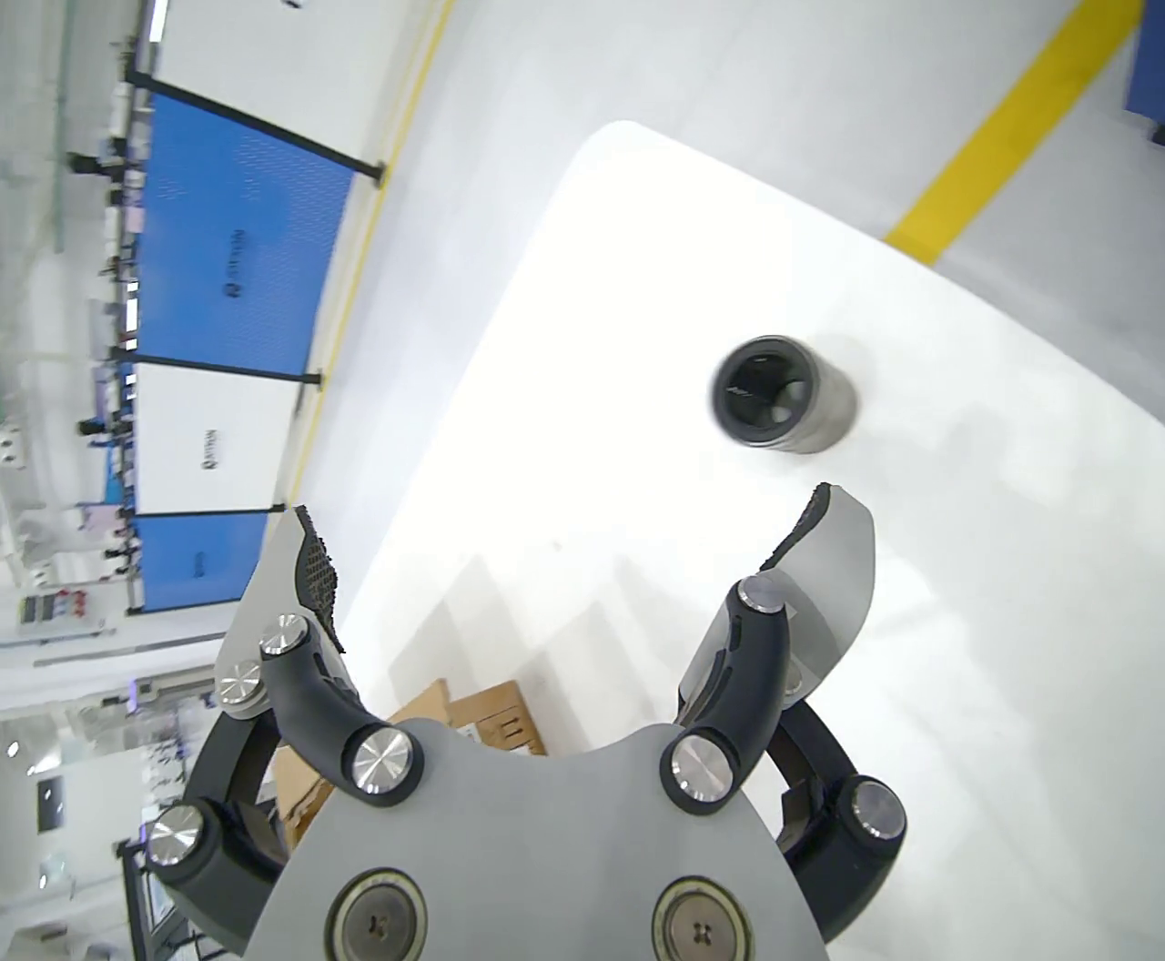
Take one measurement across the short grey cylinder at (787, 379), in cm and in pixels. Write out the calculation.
Actual span ≈ 4.8 cm
Opposite edges: (777, 449), (793, 339)
Span in pixels = √((793 - 777)² + (449 - 339)²) = 111 px
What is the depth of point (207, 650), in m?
3.779
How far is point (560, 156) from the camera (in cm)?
143.5
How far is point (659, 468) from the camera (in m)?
0.317
